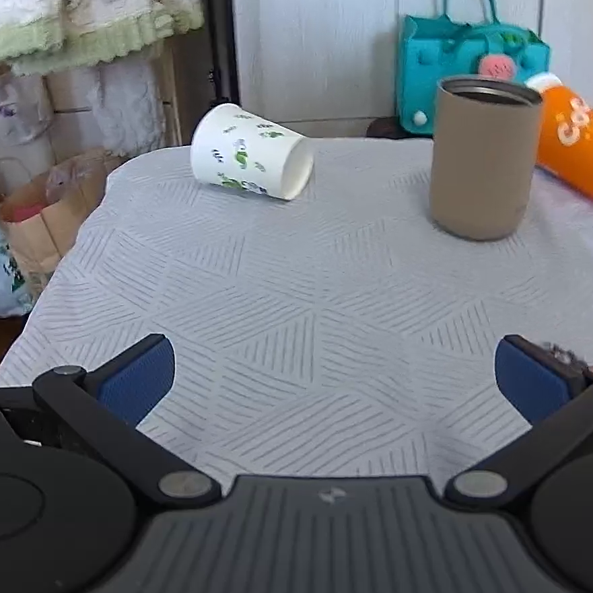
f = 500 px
Q1. I'm about to grab the white paper cup. How wide is it? Report lengths in cm. Round it. Number only.
A1. 6

Q2. Before I go further, how long is the white paper cup? Report lengths in cm. Round it. Number only.
A2. 10

Q3. Distance of the white paper cup from the lens? Report lengths in cm. Round it. Number only.
A3. 38

